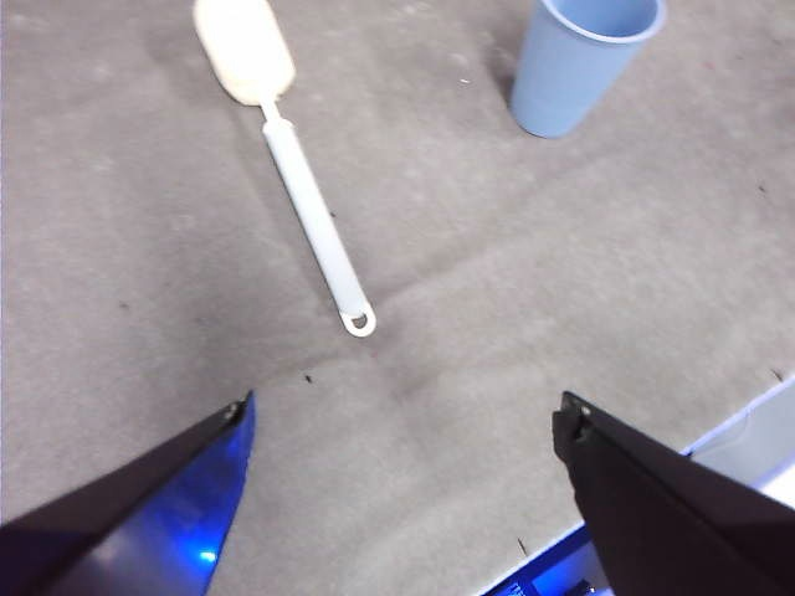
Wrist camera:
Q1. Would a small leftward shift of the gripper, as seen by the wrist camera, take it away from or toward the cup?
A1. Away from.

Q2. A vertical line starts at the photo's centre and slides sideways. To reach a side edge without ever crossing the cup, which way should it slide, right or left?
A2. Left.

